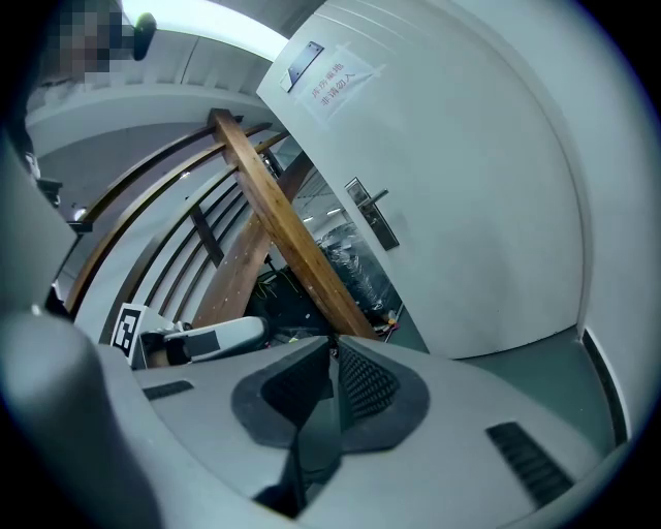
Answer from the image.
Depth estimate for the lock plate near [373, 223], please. About 64.2 centimetres.
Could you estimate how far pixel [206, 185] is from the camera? About 61.6 centimetres.
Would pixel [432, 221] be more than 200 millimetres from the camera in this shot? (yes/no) Yes.
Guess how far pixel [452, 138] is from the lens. About 34.9 centimetres.
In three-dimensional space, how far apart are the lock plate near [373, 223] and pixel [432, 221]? About 23.6 centimetres.
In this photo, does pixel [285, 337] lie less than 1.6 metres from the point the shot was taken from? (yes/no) Yes.
